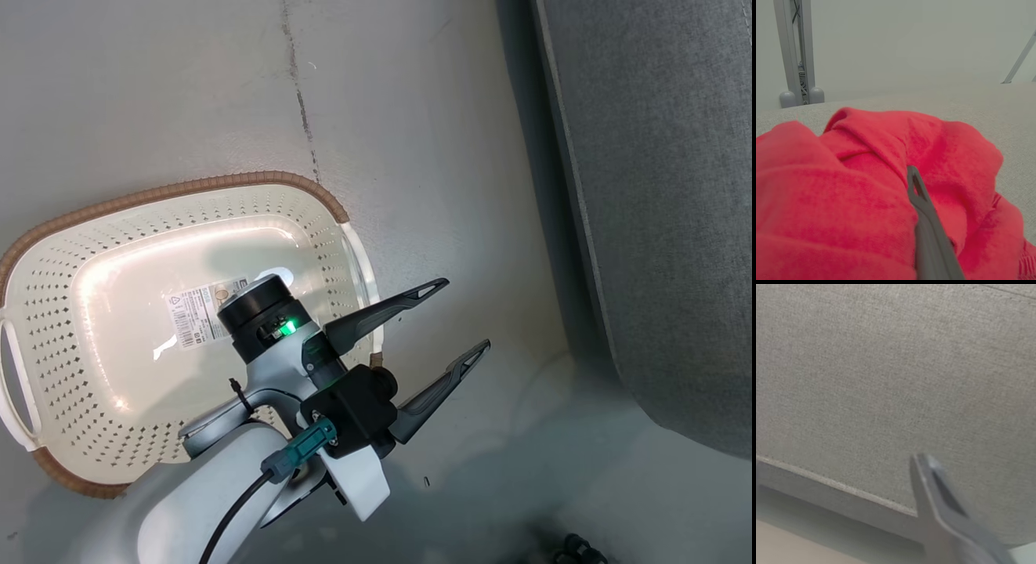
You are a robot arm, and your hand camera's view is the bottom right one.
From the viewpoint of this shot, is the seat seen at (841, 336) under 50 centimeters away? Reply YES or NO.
YES

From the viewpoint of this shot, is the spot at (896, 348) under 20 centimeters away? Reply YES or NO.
NO

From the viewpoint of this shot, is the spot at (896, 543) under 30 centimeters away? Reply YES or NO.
NO

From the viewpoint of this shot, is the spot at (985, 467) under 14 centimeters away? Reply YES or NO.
NO

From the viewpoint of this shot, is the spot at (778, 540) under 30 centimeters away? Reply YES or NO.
NO

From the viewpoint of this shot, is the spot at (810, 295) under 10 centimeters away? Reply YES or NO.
NO

